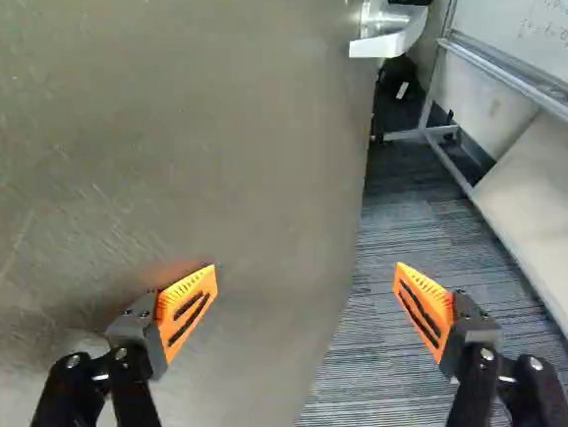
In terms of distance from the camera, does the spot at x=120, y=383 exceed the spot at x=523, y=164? Nope.
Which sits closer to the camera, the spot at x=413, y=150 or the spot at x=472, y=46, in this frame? The spot at x=472, y=46.
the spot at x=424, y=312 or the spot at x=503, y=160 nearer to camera The spot at x=424, y=312.
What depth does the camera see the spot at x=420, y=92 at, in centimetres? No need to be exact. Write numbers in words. Two hundred fourteen centimetres.
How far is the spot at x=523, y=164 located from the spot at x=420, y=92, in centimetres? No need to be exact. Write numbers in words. One hundred fifty centimetres.
